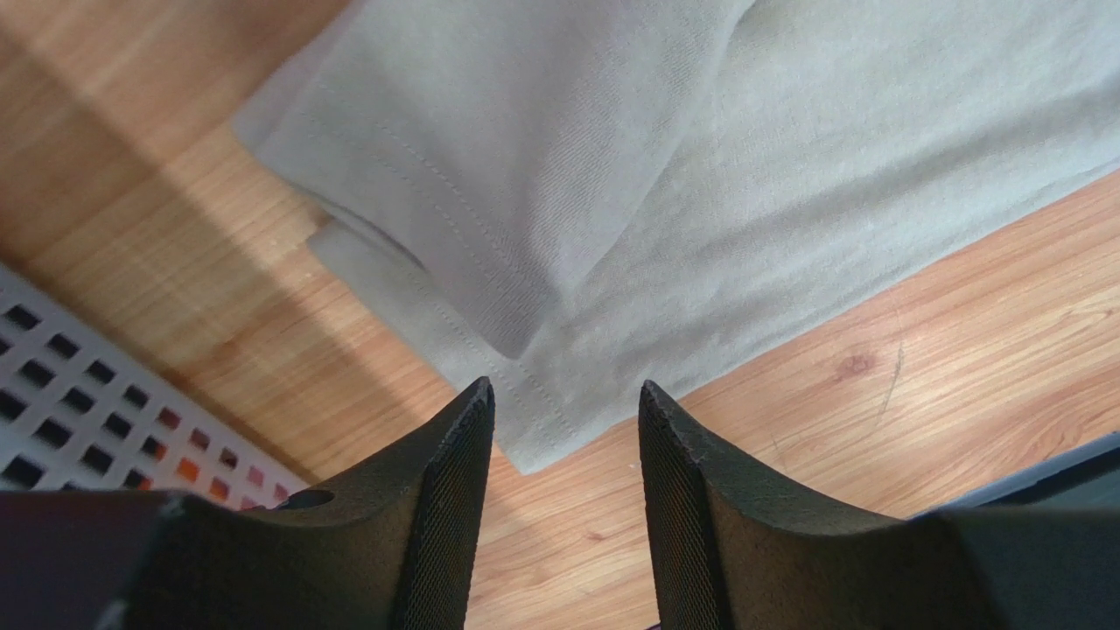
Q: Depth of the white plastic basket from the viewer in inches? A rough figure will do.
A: 5 inches
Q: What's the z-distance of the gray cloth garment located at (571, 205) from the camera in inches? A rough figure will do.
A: 6 inches
